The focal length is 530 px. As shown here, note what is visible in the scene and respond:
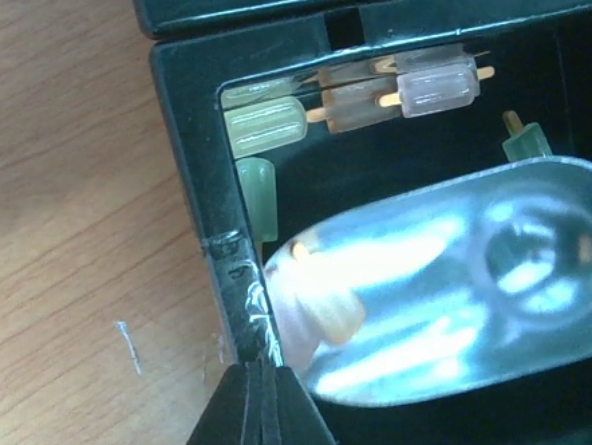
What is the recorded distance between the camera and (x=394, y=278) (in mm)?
153

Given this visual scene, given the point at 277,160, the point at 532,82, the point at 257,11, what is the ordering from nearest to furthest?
the point at 257,11, the point at 277,160, the point at 532,82

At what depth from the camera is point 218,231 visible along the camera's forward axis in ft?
0.301

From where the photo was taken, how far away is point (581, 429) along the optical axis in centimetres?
13.9

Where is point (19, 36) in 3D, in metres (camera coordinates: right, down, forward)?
(-0.080, -0.054, 0.144)

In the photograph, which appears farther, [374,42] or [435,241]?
[435,241]

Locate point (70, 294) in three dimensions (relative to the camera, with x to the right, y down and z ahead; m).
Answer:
(-0.070, 0.022, 0.157)

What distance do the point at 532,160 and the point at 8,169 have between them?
15.2 centimetres

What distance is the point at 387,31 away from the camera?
96 millimetres

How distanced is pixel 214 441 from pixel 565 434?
0.364 feet

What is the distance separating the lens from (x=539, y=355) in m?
0.153

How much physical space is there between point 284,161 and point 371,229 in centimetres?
3.9

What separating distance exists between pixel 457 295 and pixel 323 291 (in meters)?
0.040

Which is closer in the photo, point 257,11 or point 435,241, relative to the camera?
point 257,11

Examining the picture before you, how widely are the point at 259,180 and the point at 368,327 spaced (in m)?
0.056

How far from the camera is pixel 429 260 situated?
0.508 ft

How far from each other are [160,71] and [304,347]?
9.0cm

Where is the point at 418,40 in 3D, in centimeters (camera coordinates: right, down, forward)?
(2.3, -3.4, 9.8)

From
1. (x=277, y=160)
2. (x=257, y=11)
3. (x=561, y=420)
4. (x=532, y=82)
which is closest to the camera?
(x=257, y=11)

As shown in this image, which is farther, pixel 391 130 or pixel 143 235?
pixel 391 130

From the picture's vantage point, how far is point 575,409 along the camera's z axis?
0.146 meters

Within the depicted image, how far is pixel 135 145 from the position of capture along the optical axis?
0.519ft

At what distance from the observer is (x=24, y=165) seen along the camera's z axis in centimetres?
14.9
